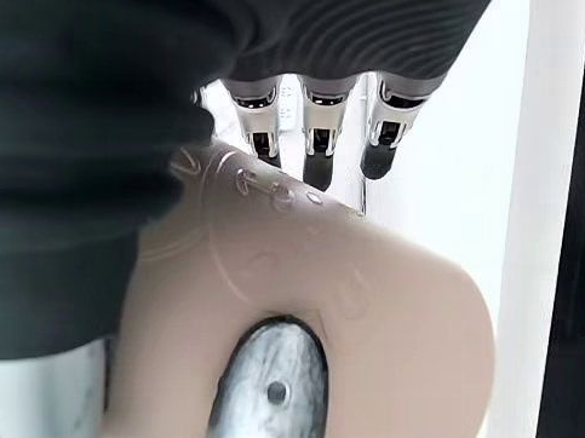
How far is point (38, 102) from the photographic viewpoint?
0.144 ft

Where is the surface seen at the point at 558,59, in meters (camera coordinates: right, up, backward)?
(0.185, 0.110, -0.275)

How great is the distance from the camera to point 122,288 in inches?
2.59

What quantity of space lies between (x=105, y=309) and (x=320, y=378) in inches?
1.90

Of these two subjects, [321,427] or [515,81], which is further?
[515,81]

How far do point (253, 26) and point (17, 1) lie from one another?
0.033m

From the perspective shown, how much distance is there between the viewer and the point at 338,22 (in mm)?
73

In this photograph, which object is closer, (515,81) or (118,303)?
(118,303)

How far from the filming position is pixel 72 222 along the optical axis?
2.00 inches

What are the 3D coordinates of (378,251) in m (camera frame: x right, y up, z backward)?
(0.023, -0.009, -0.101)

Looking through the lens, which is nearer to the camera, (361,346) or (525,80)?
(361,346)

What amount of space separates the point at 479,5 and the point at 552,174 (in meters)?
0.263

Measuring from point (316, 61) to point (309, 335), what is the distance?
60 millimetres

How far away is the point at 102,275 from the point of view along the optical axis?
5.9 cm

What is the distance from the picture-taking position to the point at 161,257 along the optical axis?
0.269ft

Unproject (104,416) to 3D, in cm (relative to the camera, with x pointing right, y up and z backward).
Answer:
(-4.0, -4.3, -8.0)

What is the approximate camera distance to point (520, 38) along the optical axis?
0.284 meters

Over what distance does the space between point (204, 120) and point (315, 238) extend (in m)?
0.042

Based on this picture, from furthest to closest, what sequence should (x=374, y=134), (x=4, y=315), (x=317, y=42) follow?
(x=374, y=134)
(x=317, y=42)
(x=4, y=315)

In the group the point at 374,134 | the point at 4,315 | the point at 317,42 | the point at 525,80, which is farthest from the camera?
the point at 525,80

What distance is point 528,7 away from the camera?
274 millimetres

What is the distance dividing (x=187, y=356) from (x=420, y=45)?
8.2 centimetres

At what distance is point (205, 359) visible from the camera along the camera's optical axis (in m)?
0.082
